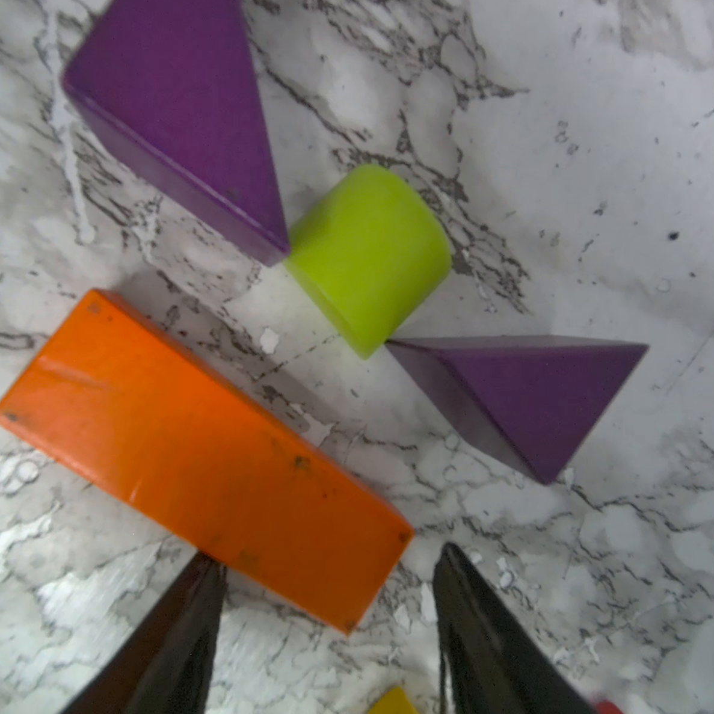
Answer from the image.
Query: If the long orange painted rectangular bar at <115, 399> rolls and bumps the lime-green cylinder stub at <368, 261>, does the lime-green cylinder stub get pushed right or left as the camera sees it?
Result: right
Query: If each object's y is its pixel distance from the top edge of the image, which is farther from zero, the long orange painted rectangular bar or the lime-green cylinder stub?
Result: the long orange painted rectangular bar
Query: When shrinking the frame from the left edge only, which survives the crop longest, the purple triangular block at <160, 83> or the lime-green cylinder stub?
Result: the lime-green cylinder stub
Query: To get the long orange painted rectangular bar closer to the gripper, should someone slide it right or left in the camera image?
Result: right
